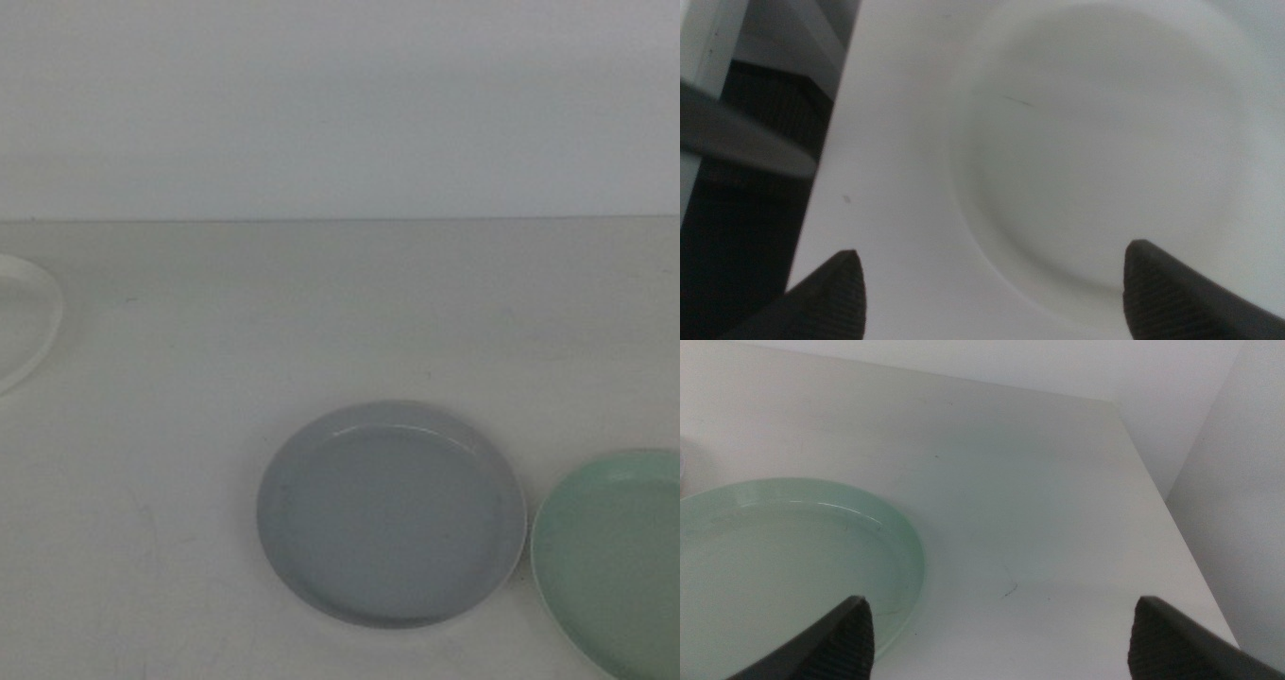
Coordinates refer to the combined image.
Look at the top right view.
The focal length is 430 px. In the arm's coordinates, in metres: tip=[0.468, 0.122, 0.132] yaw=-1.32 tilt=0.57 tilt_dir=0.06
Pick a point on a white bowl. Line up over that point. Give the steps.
White bowl: at (1106, 142)
Where the gripper would land: (972, 263)
Error right in the picture ≈ 0.074 m
Error up in the picture ≈ 0.060 m
Picture right, in the arm's axes = (cos(yaw), sin(yaw)) = (cos(-1.32), sin(-1.32)) = (0.248, -0.969)
Picture up, in the arm's axes = (-sin(yaw), cos(yaw)) = (0.969, 0.248)
Move = error right × picture right + error up × picture up = 0.074 × (0.248, -0.969) + 0.060 × (0.969, 0.248) = (0.076, -0.057) m
Target = tip + move = (0.468, 0.122) + (0.076, -0.057) = (0.544, 0.065) m
Distance to move = √(0.076² + (-0.057)²) = 0.095 m
Lined up before the move (within 0.02 m)? 0.095 ≥ 0.02, so no
